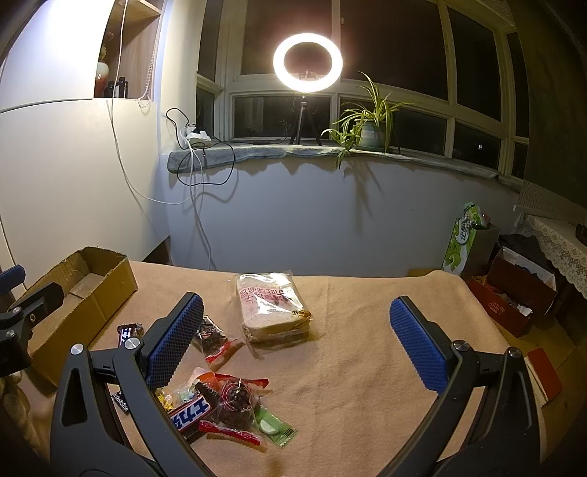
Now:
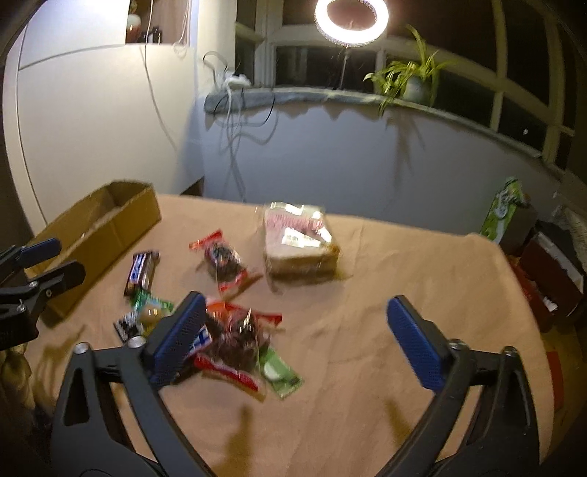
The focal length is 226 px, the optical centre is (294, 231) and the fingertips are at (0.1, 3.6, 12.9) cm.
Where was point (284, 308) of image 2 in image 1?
[268, 371]
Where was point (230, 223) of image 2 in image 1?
[203, 292]
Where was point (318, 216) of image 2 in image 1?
[287, 283]
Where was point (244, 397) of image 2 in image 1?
[248, 450]
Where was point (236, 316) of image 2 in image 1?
[228, 385]
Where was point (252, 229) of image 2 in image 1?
[226, 298]
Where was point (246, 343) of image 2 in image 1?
[242, 407]
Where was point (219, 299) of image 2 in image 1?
[208, 369]
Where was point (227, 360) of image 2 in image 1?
[227, 423]
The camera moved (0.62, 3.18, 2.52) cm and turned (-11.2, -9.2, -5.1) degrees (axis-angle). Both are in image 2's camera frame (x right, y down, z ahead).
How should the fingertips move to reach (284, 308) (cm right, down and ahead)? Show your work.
In image 1: (268, 371)
Lens distortion: too large to triangulate
Depth by eye: about 22.2 cm
Right of the camera: about -1.0 cm
Down from the camera: about 7.8 cm
Offset = (right, down, depth) - fingertips = (-1.0, 7.8, 22.2) - (0.1, 3.6, 12.9) = (-1.1, 4.2, 9.3) cm
Between the fingers? no
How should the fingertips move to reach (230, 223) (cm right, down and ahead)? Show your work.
In image 1: (203, 292)
Lens distortion: too large to triangulate
Depth by eye: about 34.2 cm
Right of the camera: about -10.0 cm
Down from the camera: about -1.3 cm
Offset = (right, down, depth) - fingertips = (-10.0, -1.3, 34.2) - (0.1, 3.6, 12.9) = (-10.1, -4.9, 21.3) cm
Between the fingers? no
